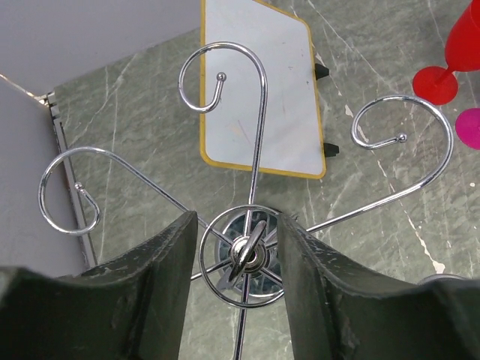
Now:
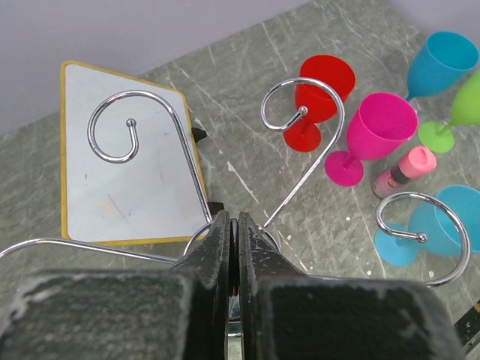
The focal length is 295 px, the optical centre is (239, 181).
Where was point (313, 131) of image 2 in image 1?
[450, 82]
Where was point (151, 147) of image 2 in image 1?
[277, 79]
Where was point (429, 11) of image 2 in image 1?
out of view
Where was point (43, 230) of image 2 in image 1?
[165, 147]
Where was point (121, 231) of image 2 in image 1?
[247, 156]
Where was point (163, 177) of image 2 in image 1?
[285, 111]
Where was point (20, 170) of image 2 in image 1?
[147, 89]
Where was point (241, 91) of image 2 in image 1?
[371, 27]
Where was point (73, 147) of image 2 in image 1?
[211, 69]
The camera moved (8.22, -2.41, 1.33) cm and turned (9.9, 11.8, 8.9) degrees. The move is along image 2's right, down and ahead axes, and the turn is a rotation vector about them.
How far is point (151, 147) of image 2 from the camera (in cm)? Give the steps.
Match in image 1: (277, 79)
Lens distortion: small
Without the rotation = (277, 79) rotated by (-9.9, -11.8, -8.9) degrees = (204, 134)
Shift in x = 204 - 151 = 53 px
Pixels from centre = 204 - 239 = -35 px
Depth = (focal length · move right - pixels from centre · move ahead) / shift = (295 · 8.22 - (-35) · 1.33) / 53 = (2424.9 - (-46.55)) / 53 = 2471.45 / 53 = 46.6 cm
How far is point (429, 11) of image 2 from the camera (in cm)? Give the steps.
Match in image 1: out of view, so can't triangulate
Depth ≈ 72.2 cm
